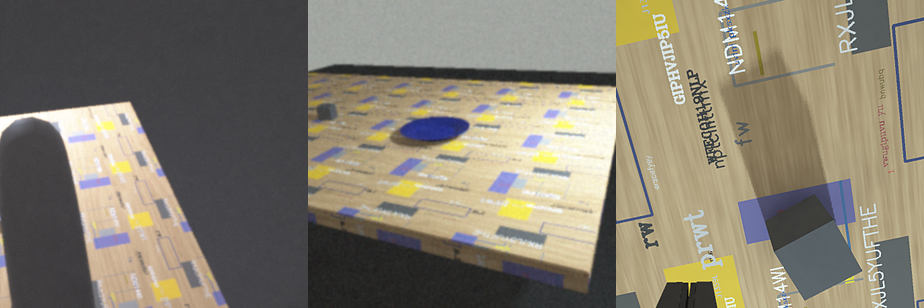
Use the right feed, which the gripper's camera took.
Q: Tell me the distance from the viewpoint to the cube. Tell me briefly.
A: Roughly 0.173 meters from the viewpoint.
Q: need to line the fingers up with the cube, which way, left or right? Tell me briefly.
A: My answer: right.
